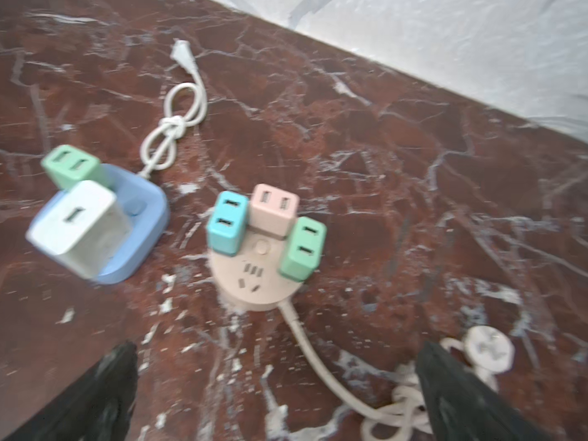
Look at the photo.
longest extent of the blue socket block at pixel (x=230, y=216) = 0.052 metres
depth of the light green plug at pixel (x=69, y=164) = 0.242 metres
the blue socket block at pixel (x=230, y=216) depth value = 0.240 metres
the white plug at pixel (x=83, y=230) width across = 0.060 metres
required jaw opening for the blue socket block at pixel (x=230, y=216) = 0.030 metres
